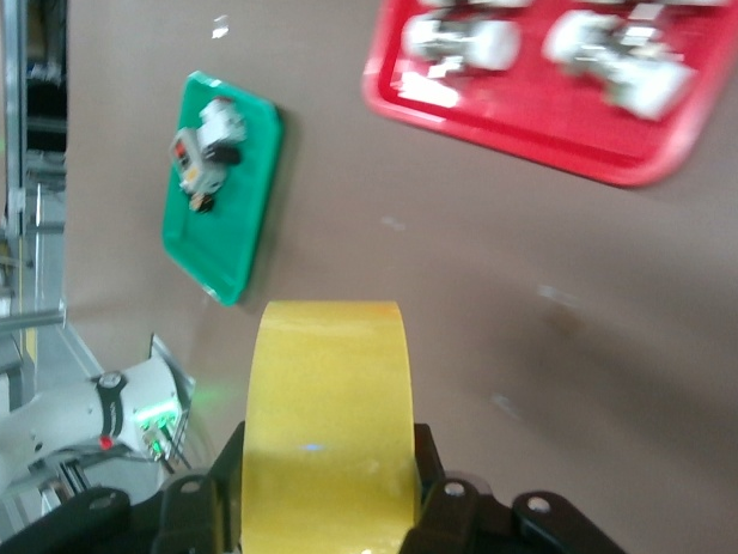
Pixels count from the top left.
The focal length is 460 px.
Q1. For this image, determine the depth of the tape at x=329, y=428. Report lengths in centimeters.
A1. That's 12 cm.

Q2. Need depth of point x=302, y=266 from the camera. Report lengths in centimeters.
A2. 68 cm from the camera.

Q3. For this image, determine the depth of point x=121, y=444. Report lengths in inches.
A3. Looks like 39 in.

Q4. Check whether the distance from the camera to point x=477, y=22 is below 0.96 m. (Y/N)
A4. Y

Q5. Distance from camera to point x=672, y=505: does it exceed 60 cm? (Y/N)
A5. N

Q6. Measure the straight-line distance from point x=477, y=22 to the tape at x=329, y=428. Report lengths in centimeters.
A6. It's about 43 cm.

